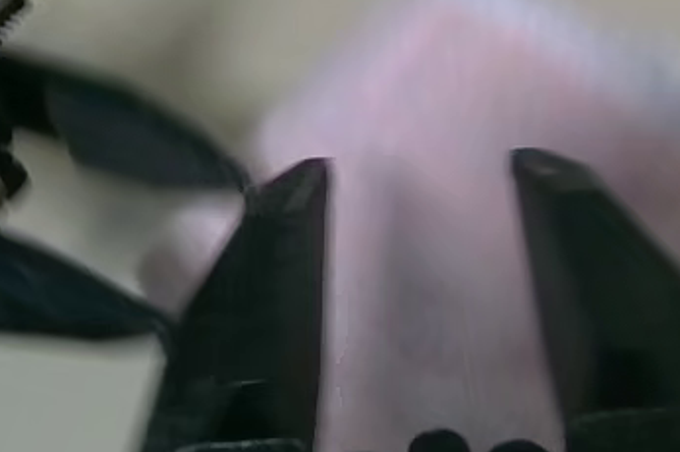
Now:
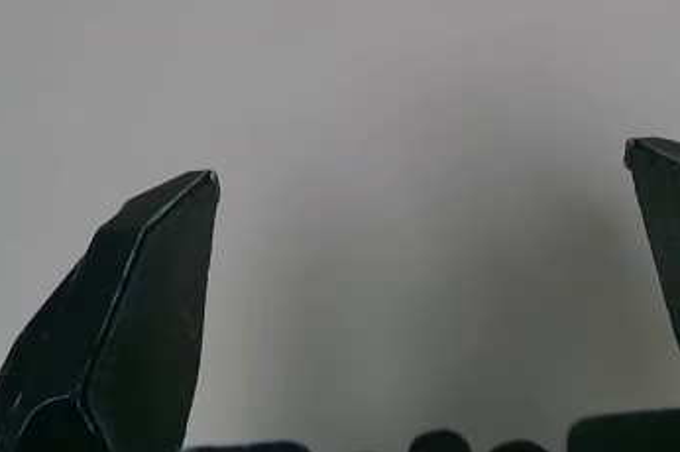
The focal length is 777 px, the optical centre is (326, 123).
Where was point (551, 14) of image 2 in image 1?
out of view
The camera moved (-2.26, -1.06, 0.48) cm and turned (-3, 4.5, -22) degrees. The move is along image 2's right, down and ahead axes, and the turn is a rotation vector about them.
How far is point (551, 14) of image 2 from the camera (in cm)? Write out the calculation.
In image 1: out of view, so can't triangulate
Depth by eye ≈ 23.7 cm
